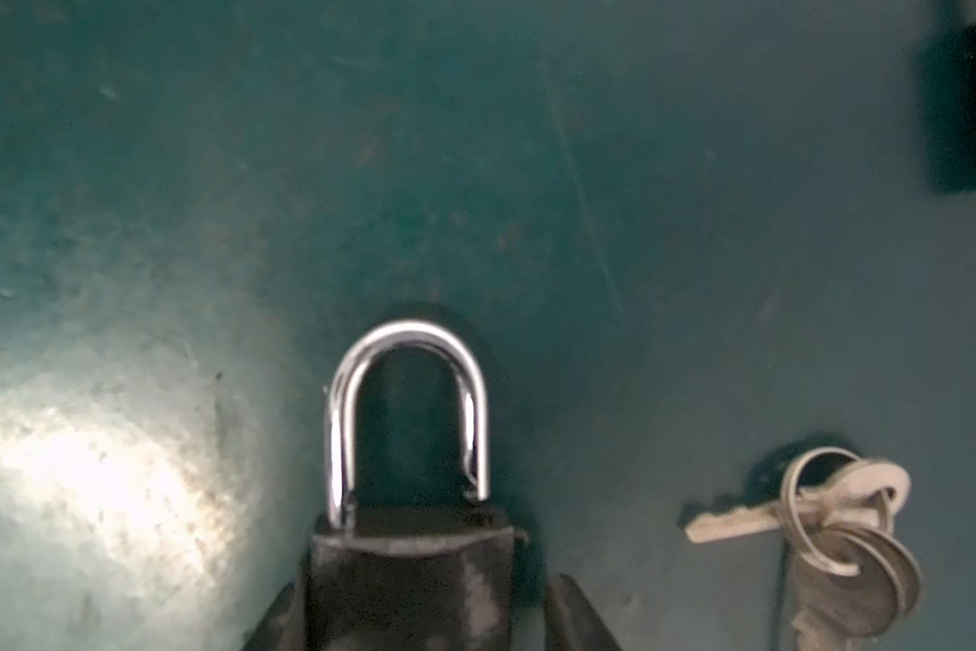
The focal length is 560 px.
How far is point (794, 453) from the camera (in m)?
0.103
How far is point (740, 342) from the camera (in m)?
0.100
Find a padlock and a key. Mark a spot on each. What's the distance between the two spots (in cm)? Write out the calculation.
Padlock: at (410, 569), depth ≈ 8.3 cm
Key: at (850, 607), depth ≈ 9.9 cm
Gap across the image ≈ 7.8 cm
Depth gap = 9.9 − 8.3 = 1.6 cm
Total distance = √(gap across the image² + depth gap²) = √(7.8² + 1.6²) = 8.0 cm
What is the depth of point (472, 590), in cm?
8.5
